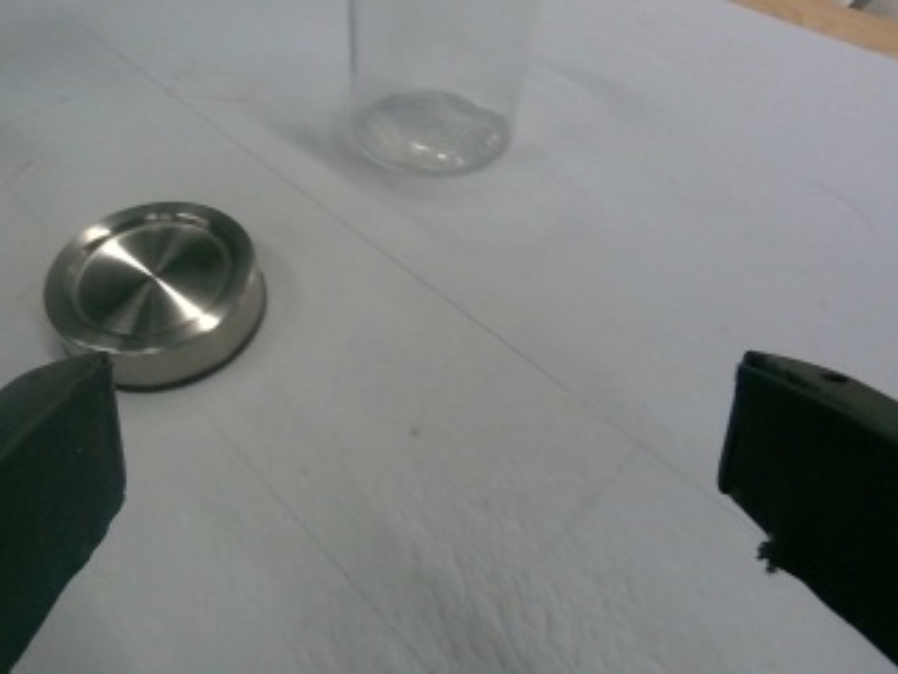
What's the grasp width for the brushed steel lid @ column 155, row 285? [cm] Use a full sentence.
The brushed steel lid @ column 155, row 285 has a width of 6.6 cm.
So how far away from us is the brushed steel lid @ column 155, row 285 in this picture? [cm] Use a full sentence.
The brushed steel lid @ column 155, row 285 has a depth from the camera of 20.5 cm.
